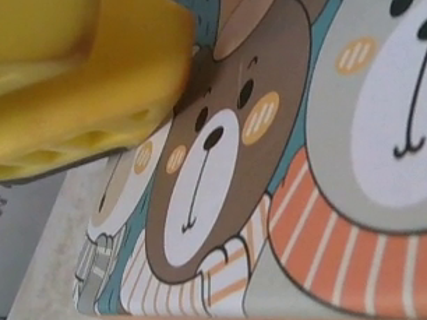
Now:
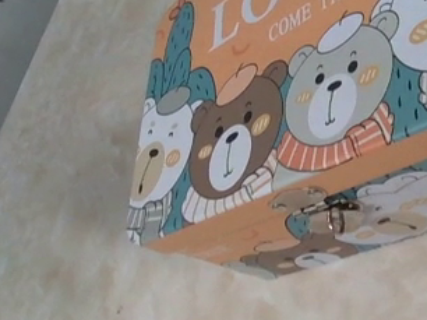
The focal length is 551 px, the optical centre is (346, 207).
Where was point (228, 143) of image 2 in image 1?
[205, 150]
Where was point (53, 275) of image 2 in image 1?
hidden
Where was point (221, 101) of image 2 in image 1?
[219, 51]
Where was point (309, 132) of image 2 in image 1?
[347, 168]
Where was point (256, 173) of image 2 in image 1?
[224, 252]
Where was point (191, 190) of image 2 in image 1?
[141, 240]
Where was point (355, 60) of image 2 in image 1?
out of view
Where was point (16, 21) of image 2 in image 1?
out of view
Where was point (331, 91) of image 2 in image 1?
out of view
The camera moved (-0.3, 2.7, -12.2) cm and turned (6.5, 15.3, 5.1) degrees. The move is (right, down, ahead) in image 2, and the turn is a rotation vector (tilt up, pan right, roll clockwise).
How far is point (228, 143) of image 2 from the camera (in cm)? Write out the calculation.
Match in image 1: (205, 150)
Lens distortion: small
Without the rotation = (205, 150) rotated by (-6.5, -15.3, -5.1) degrees = (31, 231)
Shift in x = 31 - 228 = -197 px
Pixels from centre = 31 - 346 = -315 px
Depth = (focal length * move right - pixels from centre * move ahead) / shift = (551 * (-0.3) - (-315) * (-12.2)) / (-197) = (-165.3 - 3843) / (-197) = -4008.3 / (-197) = 20.3 cm
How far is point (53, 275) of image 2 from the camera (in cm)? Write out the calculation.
Match in image 1: hidden, so can't triangulate
Depth: about 41.7 cm
